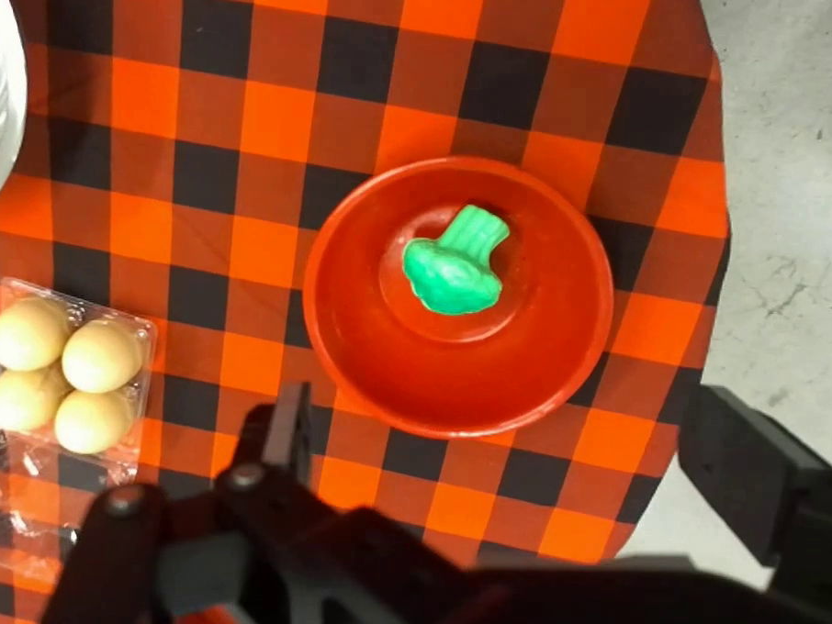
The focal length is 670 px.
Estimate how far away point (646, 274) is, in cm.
39.2
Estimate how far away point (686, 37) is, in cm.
34.1
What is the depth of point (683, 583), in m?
0.095
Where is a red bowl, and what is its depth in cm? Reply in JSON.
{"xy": [465, 374], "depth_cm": 41.2}
